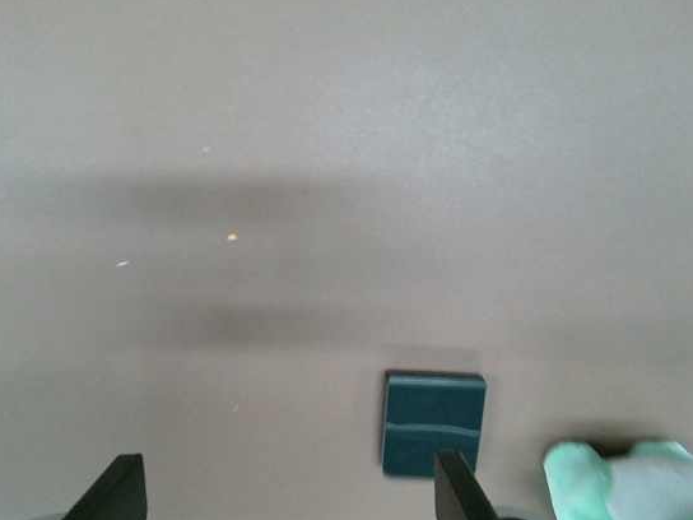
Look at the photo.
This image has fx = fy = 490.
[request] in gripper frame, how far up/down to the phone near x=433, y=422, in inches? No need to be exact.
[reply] down: 3 inches
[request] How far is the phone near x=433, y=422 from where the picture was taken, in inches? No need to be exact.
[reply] approximately 14 inches
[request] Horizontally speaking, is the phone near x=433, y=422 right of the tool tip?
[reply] yes
